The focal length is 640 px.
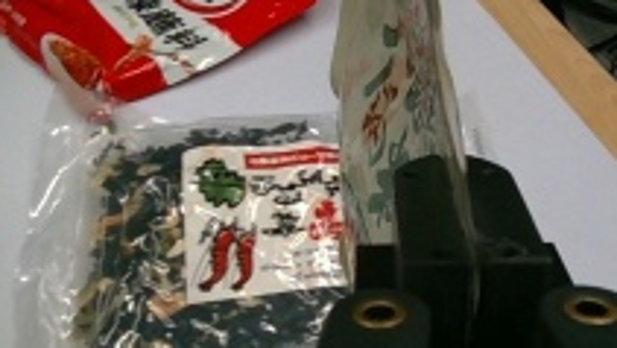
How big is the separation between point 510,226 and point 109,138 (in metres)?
0.35

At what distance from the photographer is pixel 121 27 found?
1.551 ft

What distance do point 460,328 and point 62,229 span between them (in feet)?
1.08

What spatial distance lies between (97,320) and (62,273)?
40 mm

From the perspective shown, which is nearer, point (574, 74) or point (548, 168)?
point (548, 168)

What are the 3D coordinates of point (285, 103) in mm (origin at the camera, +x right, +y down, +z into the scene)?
(-15, -48, 443)

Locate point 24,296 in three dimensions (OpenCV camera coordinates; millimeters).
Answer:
(-145, 64, 350)

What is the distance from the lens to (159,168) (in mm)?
376

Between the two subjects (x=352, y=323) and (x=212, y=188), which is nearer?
(x=352, y=323)

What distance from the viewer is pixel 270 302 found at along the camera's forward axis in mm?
326

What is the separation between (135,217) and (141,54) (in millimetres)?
145

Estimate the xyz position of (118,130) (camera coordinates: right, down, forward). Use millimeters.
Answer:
(-114, -27, 405)

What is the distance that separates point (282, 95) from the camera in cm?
44.9

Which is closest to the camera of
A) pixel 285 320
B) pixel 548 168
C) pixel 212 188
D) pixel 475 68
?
pixel 285 320

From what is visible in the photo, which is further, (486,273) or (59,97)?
(59,97)

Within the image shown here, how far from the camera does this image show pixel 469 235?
0.278 ft

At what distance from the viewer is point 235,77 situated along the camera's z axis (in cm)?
45.9

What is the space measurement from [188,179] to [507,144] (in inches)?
8.33

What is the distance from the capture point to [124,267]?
1.113 feet

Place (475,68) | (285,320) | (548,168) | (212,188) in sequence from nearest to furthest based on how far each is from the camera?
1. (285,320)
2. (212,188)
3. (548,168)
4. (475,68)

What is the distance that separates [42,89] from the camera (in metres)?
0.45

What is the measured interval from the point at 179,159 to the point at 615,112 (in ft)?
1.08

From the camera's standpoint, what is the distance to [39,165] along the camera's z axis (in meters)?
0.41
